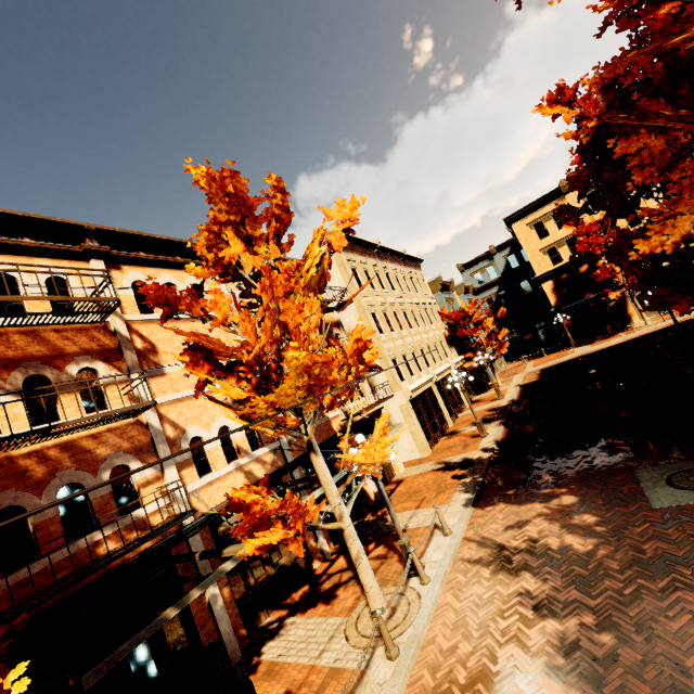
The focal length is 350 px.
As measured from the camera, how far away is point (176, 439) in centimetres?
948

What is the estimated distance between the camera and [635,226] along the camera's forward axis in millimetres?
32094

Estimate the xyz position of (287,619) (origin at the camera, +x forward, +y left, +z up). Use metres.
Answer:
(9.12, 1.55, -7.17)

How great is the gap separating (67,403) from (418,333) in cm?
2060

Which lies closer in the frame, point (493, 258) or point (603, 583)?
point (603, 583)

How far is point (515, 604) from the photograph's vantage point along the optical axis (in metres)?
6.68

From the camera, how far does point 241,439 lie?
11102mm

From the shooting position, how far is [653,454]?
977 centimetres

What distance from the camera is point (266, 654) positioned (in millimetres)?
8117

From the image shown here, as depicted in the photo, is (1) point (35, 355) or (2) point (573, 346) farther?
(2) point (573, 346)

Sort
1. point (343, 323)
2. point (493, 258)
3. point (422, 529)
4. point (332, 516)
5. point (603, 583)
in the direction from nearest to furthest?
point (603, 583) < point (422, 529) < point (332, 516) < point (343, 323) < point (493, 258)

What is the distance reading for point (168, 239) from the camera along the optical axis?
454 inches

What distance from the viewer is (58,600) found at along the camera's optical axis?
6543 mm

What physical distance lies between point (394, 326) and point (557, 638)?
1781cm

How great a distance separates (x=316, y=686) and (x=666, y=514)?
7928mm

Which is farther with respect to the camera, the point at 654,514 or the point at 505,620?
the point at 654,514

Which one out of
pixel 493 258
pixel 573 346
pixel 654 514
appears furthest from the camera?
pixel 493 258

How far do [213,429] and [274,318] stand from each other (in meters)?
5.48

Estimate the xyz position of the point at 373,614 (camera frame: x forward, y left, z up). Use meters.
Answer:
(6.55, -0.50, -5.05)

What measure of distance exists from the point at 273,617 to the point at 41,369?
8608mm

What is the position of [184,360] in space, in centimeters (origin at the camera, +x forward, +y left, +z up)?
(747, 349, -29)

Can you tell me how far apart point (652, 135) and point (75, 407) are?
12.5 m

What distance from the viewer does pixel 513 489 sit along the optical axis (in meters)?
11.2
